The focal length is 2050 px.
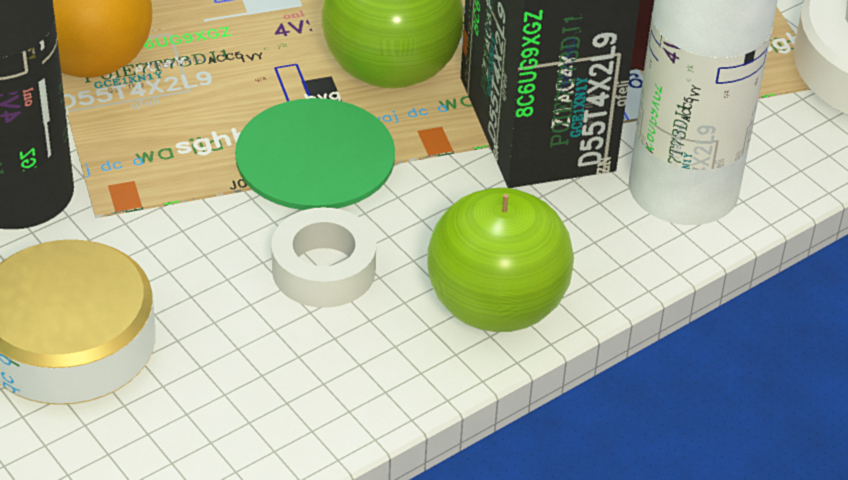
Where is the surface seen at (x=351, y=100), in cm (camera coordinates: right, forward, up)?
(-4.1, 114.8, 7.8)

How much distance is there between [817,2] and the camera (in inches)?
46.04

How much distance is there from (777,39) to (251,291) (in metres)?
0.36

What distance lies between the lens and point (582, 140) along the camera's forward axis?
3.573ft

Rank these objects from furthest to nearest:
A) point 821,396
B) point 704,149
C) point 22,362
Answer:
point 821,396
point 704,149
point 22,362

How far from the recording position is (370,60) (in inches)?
43.94

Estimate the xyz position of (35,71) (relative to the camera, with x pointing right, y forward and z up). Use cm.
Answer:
(-19.0, 100.6, 8.3)

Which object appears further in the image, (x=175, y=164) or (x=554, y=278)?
(x=175, y=164)

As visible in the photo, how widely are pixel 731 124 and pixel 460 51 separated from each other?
200 mm

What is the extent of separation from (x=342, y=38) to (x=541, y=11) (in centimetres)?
14.3

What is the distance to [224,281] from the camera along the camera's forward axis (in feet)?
3.44

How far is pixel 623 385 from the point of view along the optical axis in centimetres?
188.0

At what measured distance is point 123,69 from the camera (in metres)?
1.16

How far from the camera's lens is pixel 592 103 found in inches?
42.21

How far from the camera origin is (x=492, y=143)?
1.12 m

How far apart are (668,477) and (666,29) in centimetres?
85.7

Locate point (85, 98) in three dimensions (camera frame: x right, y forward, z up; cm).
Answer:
(-18.8, 114.1, 7.9)

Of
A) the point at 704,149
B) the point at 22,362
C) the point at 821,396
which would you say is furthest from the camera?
the point at 821,396

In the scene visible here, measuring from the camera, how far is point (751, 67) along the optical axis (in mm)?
1021

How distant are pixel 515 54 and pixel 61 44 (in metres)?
0.25

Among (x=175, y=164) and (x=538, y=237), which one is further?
(x=175, y=164)

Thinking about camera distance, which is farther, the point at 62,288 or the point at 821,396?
the point at 821,396

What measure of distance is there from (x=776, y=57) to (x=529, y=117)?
0.645 feet
